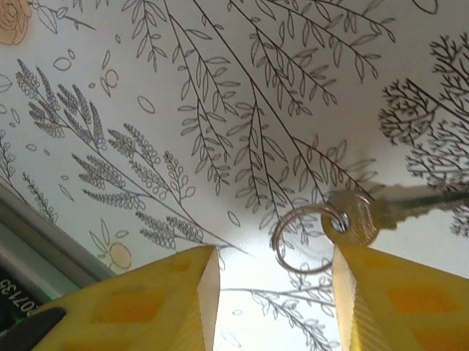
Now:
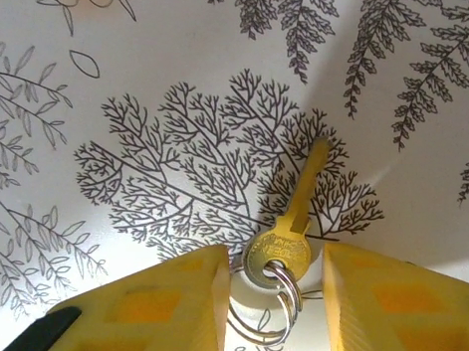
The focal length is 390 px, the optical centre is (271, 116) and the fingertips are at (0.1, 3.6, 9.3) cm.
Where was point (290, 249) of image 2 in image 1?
out of view
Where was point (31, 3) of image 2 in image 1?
out of view
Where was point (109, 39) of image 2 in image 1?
out of view
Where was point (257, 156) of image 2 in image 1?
out of view
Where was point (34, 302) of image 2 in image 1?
[295, 232]
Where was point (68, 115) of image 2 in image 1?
[387, 50]
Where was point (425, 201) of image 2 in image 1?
out of view
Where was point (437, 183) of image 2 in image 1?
out of view
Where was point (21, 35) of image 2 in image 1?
out of view
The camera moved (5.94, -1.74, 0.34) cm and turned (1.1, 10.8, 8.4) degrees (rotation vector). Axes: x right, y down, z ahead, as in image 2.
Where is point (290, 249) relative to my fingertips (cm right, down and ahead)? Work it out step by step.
Match in image 1: out of view, so can't triangulate
Depth by eye ≈ 9.2 cm
Right of the camera = (x − centre x) × depth ÷ focal length = (290 − 271) × 9.2 ÷ 390 = 0.4 cm
Down from the camera = (y − centre y) × depth ÷ focal length = (249 − 116) × 9.2 ÷ 390 = 3.1 cm
From the fingertips = (right, down, depth) − fingertips = (0.4, 3.1, 9.2) − (0.1, 3.6, 9.3) = (0.3, -0.5, -0.1) cm
Between the fingers? yes
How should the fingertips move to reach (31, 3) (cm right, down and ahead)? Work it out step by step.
Match in image 1: out of view, so can't triangulate
Depth by eye ≈ 9.4 cm
Right of the camera = (x − centre x) × depth ÷ focal length = (31 − 271) × 9.4 ÷ 390 = -5.8 cm
Down from the camera = (y − centre y) × depth ÷ focal length = (3 − 116) × 9.4 ÷ 390 = -2.7 cm
From the fingertips = (right, down, depth) − fingertips = (-5.8, -2.7, 9.4) − (0.1, 3.6, 9.3) = (-5.9, -6.3, 0.1) cm
Between the fingers? no
